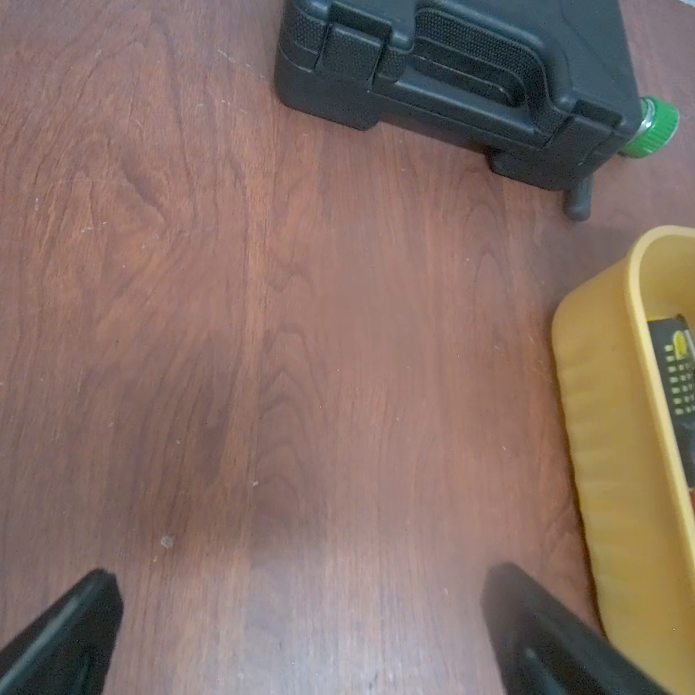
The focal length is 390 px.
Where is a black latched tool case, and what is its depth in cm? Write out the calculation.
Location: (509, 78)
Edge pixels: (280, 96), (638, 96)
Span in the image = 638 - 280 = 358 px
Physical span: about 22.3 cm
Distance from the camera = focal length * physical span / span in the image = 390 * 22.3 / 358 = 24.3 cm
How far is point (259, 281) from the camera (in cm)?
21.8
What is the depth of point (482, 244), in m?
0.265
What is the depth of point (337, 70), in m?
0.223
